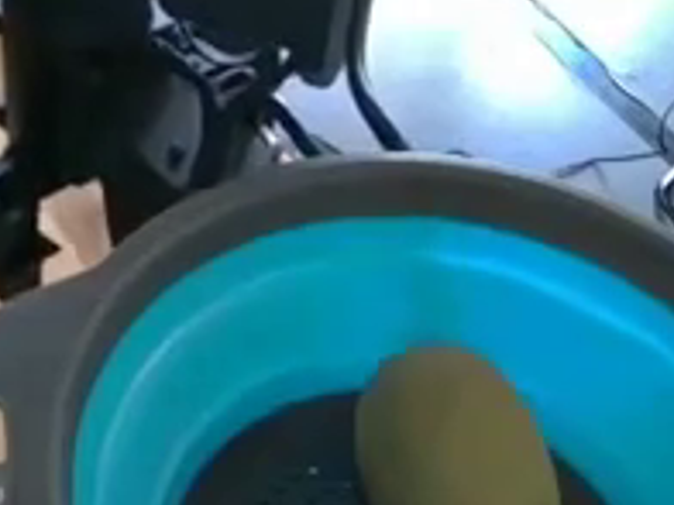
<question>Which one is more in the foreground, the brownish-green fruit seen at (462, 451) or the spot at (5, 383)?
A) the brownish-green fruit seen at (462, 451)
B) the spot at (5, 383)</question>
<answer>B</answer>
<question>which of the spot at (665, 73) and the spot at (338, 321) does the camera see from farther away
A) the spot at (338, 321)
B) the spot at (665, 73)</question>
<answer>B</answer>
<question>which one is more distant the spot at (624, 468) or the spot at (483, 46)
A) the spot at (483, 46)
B) the spot at (624, 468)</question>
<answer>A</answer>
<question>Which has the larger depth value, the spot at (500, 46) or the spot at (514, 207)?
A) the spot at (514, 207)
B) the spot at (500, 46)</question>
<answer>B</answer>
